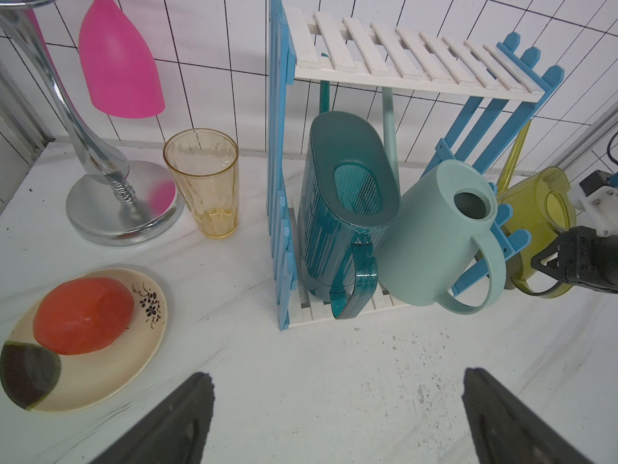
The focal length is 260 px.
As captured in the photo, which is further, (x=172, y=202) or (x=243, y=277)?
(x=172, y=202)

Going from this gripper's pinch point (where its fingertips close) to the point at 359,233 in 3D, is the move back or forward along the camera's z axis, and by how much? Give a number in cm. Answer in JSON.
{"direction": "forward", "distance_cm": 14.0}

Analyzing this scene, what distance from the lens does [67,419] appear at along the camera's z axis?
28.6 centimetres

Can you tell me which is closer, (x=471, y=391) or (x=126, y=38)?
(x=471, y=391)

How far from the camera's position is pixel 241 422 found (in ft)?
0.990

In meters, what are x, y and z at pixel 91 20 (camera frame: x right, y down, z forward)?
(-0.240, -0.220, 0.307)

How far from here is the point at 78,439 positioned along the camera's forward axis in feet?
0.915

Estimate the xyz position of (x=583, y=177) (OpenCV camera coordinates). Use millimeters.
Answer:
(682, -128, 596)

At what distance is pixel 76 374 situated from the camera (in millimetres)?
303

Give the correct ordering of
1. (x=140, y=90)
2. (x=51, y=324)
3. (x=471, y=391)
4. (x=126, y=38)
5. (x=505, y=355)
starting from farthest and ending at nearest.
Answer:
(x=505, y=355) > (x=140, y=90) > (x=126, y=38) > (x=51, y=324) > (x=471, y=391)

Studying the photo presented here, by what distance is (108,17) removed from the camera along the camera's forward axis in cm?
30.9

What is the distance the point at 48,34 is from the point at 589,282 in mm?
754

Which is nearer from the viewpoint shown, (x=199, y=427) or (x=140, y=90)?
(x=199, y=427)

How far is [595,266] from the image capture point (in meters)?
0.268

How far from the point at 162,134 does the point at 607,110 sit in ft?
3.175

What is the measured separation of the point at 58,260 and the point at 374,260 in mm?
418

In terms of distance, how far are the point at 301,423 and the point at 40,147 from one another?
595 millimetres

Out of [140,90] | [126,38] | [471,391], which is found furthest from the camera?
[140,90]

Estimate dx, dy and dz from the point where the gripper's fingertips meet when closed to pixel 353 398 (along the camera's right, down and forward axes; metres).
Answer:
(0.052, 0.149, 0.235)

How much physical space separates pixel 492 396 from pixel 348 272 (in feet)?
0.698

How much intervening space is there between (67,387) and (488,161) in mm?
557

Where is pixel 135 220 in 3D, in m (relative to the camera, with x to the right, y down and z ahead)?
(-0.249, -0.015, 0.395)

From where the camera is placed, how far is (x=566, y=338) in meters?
0.421

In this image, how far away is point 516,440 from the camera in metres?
0.060

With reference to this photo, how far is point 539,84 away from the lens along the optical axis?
259 mm

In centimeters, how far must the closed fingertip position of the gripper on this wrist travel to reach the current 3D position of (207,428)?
4.7

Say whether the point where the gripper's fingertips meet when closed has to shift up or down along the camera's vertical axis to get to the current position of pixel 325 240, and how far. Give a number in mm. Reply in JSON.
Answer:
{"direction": "up", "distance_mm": 42}
